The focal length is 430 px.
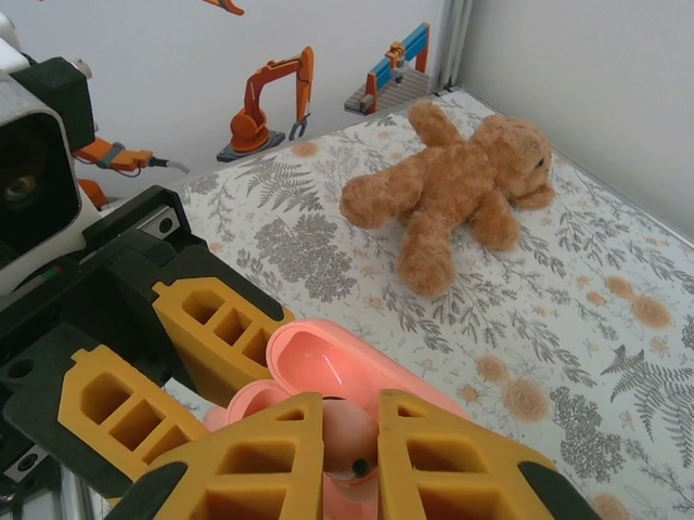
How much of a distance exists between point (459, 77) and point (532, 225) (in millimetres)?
441

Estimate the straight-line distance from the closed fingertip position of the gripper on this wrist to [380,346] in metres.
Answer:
0.365

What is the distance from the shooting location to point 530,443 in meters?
0.388

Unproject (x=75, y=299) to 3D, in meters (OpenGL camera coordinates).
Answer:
(-0.082, -0.012, -0.128)

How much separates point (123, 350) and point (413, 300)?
370 millimetres

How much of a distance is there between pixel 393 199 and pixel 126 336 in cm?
35.7

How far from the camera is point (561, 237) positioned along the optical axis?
54.9 cm

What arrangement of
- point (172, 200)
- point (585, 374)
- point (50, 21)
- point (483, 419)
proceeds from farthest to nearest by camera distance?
point (50, 21)
point (585, 374)
point (483, 419)
point (172, 200)

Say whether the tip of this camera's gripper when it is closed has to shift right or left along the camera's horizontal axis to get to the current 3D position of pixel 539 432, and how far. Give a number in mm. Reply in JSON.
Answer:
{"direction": "right", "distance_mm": 177}

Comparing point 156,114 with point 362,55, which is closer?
point 156,114

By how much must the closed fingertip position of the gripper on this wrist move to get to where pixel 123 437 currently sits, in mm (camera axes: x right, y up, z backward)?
(-58, -11, -14)

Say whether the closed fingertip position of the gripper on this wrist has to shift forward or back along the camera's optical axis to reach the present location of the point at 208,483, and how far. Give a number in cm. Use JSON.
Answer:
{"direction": "back", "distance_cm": 3.4}

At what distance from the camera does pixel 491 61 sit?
0.780m

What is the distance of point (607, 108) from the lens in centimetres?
62.3

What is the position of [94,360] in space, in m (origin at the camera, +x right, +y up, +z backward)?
(-0.067, -0.027, -0.112)

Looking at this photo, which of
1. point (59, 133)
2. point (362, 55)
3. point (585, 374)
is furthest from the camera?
point (362, 55)

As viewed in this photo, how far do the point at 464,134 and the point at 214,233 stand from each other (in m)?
0.426

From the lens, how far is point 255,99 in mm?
678

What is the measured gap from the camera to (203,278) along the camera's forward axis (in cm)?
13.5

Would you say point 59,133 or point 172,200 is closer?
point 59,133

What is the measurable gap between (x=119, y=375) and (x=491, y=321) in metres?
0.423

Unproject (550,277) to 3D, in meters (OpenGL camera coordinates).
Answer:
(0.241, -0.022, -0.508)

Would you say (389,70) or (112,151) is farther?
(389,70)

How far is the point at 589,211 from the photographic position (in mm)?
578

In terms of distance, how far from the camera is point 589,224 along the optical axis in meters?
0.563

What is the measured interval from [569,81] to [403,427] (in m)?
0.740

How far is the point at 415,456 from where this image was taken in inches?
2.86
